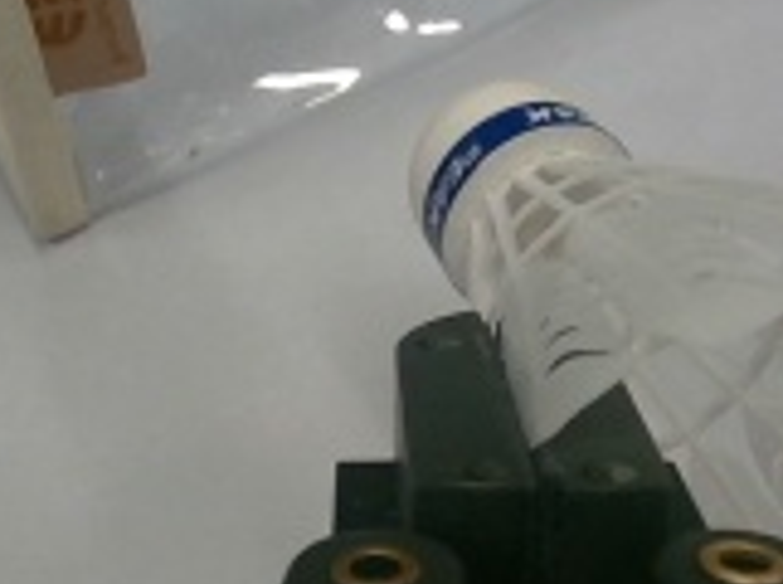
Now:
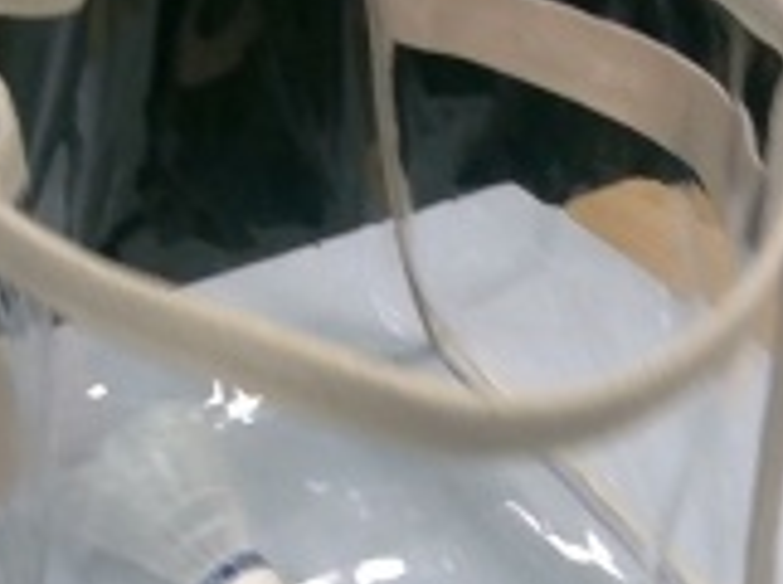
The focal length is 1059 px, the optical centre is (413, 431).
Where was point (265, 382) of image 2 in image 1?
out of view
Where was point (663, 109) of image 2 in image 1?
out of view
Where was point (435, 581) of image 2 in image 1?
out of view
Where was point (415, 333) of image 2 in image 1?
out of view
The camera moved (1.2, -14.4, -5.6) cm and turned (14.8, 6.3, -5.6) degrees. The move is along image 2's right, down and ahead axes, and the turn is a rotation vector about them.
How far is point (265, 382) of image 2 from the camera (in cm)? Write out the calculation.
In image 1: out of view, so can't triangulate
Estimated depth ≈ 13.5 cm
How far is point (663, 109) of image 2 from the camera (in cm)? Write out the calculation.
In image 1: out of view, so can't triangulate
Estimated depth ≈ 29.8 cm
